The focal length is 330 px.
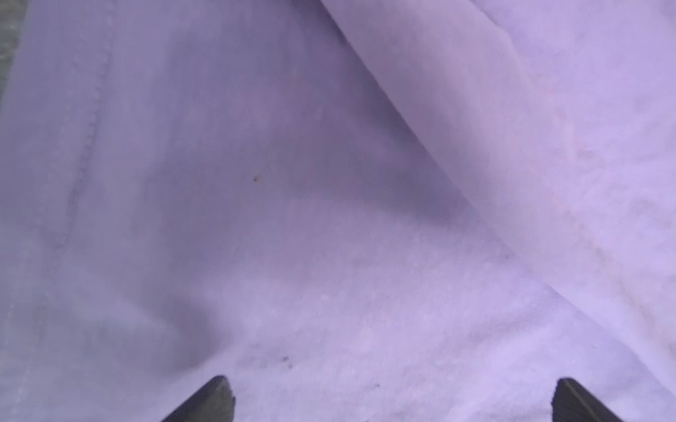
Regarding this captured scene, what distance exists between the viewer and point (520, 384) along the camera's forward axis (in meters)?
0.151

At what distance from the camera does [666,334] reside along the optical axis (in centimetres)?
15.4

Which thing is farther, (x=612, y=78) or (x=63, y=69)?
(x=612, y=78)

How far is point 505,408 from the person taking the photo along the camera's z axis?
0.152 meters

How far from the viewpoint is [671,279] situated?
0.486ft

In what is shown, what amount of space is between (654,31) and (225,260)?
196 mm

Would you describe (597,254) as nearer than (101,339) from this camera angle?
No

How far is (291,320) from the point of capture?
4.87 inches

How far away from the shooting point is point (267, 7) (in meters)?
0.103

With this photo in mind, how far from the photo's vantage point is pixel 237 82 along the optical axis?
0.347ft

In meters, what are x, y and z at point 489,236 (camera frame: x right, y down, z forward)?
(0.065, 0.010, 0.132)

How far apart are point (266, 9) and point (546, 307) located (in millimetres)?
161

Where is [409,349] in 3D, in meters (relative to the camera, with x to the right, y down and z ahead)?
(0.030, 0.054, 0.134)

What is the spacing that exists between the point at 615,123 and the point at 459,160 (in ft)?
0.267

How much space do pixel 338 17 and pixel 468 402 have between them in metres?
0.157

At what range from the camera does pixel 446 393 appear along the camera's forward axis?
142 mm

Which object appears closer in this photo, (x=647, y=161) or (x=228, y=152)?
(x=228, y=152)

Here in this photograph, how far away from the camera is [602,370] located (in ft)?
0.528

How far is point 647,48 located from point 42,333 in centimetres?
24.2

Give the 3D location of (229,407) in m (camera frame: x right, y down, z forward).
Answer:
(-0.034, 0.059, 0.113)

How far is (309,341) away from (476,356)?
7.5cm
